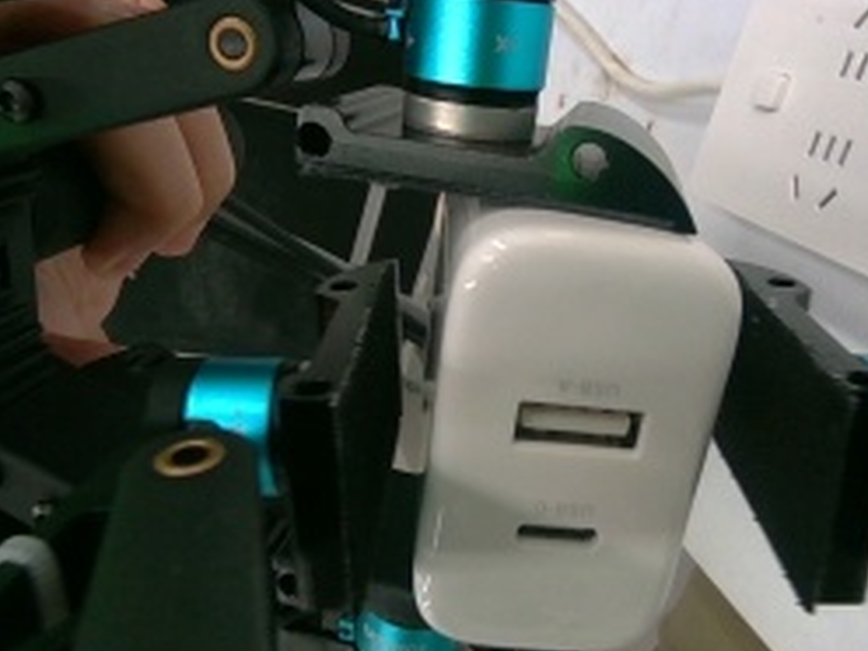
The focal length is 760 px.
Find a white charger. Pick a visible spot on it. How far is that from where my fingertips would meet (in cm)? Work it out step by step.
Where the fingertips would meet: at (535, 319), depth: about 11.2 cm
White charger: at (586, 334), depth: about 6.2 cm
Ahead = object depth - fingertip depth = 6.2 - 11.2 = -5.0 cm
Right of the fingertips: about 0.0 cm
Down from the fingertips: about -0.2 cm
Total distance = sqrt(ahead^2 + right^2 + down^2) = sqrt((-5.0)^2 + 0.0^2 + (-0.2)^2) = 5.0 cm
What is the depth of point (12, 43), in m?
0.087
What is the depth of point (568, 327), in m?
0.062
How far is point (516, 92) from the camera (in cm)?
6.8
